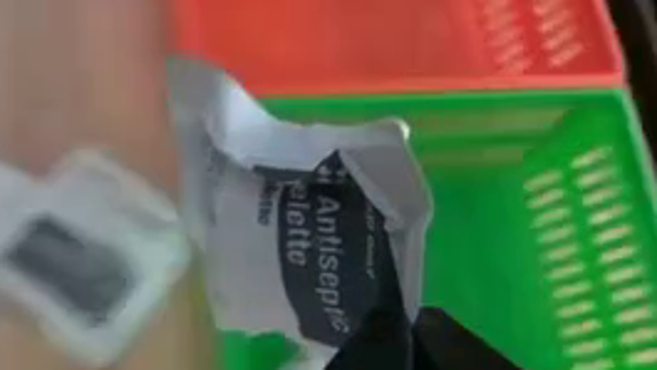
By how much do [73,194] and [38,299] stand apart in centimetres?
3.4

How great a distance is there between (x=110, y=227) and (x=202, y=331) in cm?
4.4

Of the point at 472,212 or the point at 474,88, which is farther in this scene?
the point at 472,212

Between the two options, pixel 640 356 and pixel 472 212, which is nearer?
pixel 640 356

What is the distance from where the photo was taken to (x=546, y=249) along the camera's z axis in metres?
0.30

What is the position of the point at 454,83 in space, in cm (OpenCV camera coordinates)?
(3.9, -3.1, 24.8)

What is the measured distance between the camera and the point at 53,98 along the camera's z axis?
0.26 meters

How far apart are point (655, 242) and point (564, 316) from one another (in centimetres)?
4.7

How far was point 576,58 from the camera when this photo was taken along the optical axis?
0.945 ft

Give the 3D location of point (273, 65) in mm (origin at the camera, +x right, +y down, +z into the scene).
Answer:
(-20, -43, 294)

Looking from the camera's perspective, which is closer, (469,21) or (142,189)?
(142,189)

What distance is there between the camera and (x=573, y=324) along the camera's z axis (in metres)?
0.29

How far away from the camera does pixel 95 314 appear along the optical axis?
24.3 cm

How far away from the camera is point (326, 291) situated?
0.406 feet

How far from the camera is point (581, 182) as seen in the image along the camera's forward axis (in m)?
0.29

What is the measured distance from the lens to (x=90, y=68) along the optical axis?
0.885ft

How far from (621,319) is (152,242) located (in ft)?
0.52

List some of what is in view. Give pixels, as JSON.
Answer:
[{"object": "crumpled white packet", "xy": [293, 224]}]
